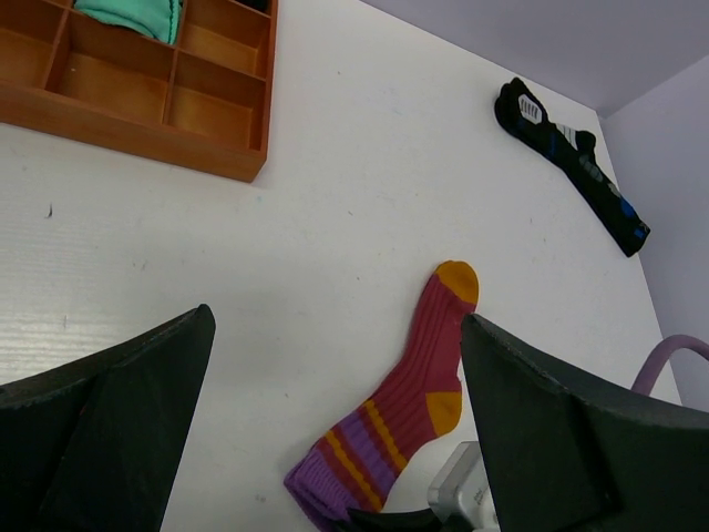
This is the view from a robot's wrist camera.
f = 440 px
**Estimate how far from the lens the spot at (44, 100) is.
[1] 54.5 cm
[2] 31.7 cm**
2

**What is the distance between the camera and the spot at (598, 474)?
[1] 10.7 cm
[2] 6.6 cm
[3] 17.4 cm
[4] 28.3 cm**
2

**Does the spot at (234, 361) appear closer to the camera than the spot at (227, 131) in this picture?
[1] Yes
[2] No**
1

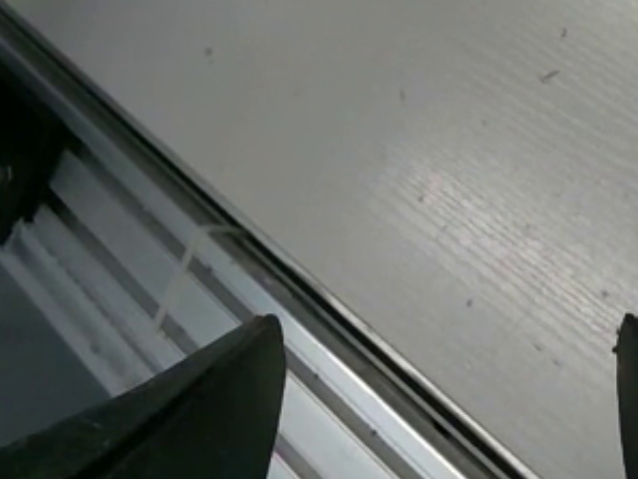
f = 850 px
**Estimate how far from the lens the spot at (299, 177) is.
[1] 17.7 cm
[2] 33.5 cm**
2

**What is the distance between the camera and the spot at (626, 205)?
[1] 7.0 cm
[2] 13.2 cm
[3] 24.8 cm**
3

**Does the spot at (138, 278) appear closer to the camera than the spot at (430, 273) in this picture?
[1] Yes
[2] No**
2

